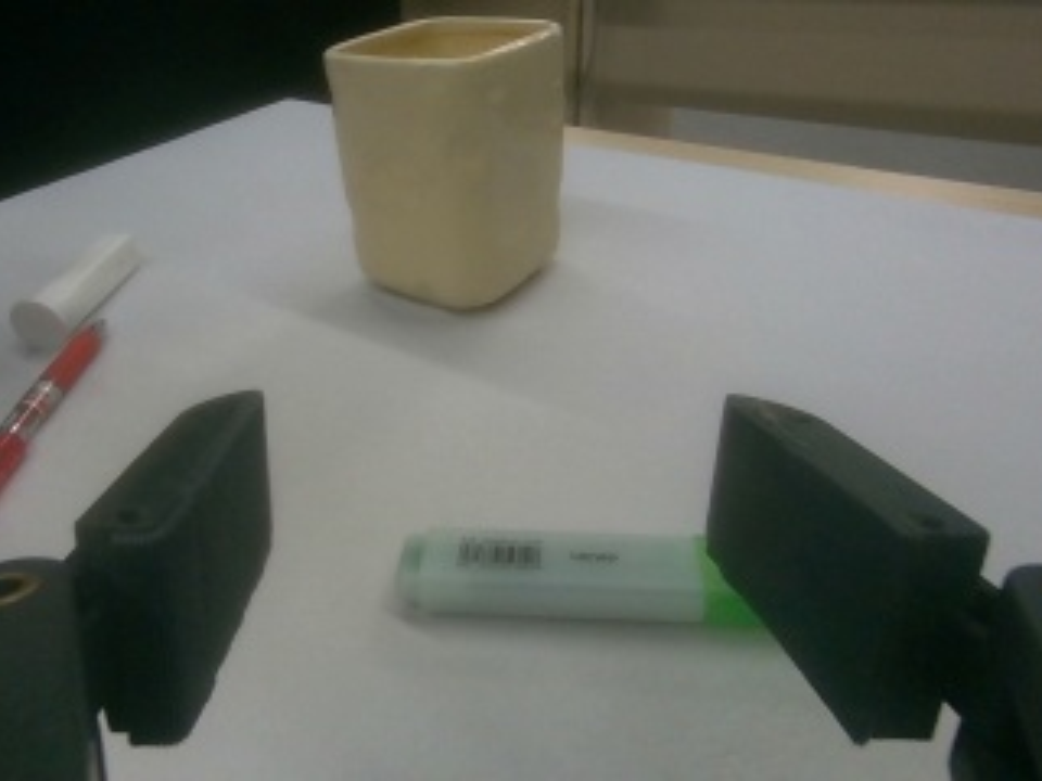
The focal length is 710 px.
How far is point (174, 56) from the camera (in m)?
0.748
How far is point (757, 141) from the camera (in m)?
1.477
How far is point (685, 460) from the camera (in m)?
0.241
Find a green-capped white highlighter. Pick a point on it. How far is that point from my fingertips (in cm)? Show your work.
Where the fingertips would meet: pixel (481, 431), depth ~ 11.2 cm
Green-capped white highlighter: pixel (551, 574), depth ~ 18.8 cm
Forward = object depth - fingertip depth = 18.8 - 11.2 = 7.6 cm
Right of the fingertips ~ 2.5 cm
Down from the fingertips ~ 4.2 cm
Distance = sqrt(forward**2 + right**2 + down**2) = sqrt(7.6**2 + 2.5**2 + 4.2**2) = 9.0 cm
